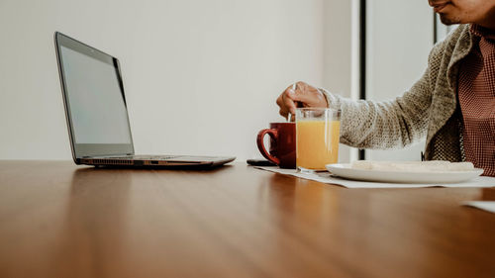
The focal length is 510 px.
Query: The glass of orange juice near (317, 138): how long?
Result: 10.2 centimetres end to end.
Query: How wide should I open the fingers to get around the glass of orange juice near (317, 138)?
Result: The glass of orange juice near (317, 138): about 6.7 centimetres.
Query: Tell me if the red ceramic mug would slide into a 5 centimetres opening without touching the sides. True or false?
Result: false
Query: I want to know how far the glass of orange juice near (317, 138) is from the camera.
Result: 81.2 centimetres.
